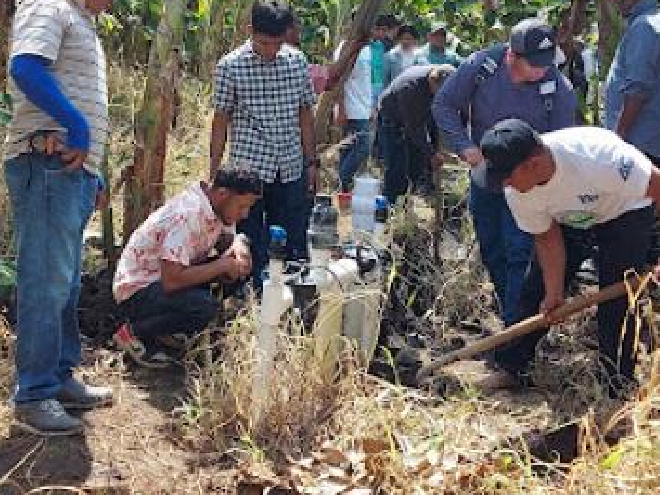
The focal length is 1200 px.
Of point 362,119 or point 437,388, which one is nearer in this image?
point 437,388

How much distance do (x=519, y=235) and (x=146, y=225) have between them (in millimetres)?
1726

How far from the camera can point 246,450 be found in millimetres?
4255

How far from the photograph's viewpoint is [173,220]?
17.2 feet

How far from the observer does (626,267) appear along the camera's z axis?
500 centimetres

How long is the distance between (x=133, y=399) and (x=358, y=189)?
58.7 inches

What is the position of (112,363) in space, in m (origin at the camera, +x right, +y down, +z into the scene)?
(-1.02, 0.54, 5.61)

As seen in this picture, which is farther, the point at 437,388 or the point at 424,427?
the point at 437,388

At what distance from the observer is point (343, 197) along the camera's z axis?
7.17 meters

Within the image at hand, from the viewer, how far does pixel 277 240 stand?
16.7 feet

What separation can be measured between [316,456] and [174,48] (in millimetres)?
3451

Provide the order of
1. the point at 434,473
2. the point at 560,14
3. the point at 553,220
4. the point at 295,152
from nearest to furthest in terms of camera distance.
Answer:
the point at 434,473
the point at 553,220
the point at 295,152
the point at 560,14

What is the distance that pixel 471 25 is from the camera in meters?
21.9

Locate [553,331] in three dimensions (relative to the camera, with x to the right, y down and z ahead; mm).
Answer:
(1080, 406, 5907)

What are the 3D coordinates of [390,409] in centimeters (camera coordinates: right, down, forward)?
(22, 60, 450)

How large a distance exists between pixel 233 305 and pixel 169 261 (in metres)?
0.89

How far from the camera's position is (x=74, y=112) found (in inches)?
168

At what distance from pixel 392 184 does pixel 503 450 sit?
5.01 m

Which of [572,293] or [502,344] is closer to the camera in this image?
[502,344]

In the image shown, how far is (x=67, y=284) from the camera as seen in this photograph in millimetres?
4519

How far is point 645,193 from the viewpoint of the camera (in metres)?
4.73

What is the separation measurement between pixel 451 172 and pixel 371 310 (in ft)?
17.2

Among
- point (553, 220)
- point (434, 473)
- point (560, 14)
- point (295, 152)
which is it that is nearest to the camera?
point (434, 473)
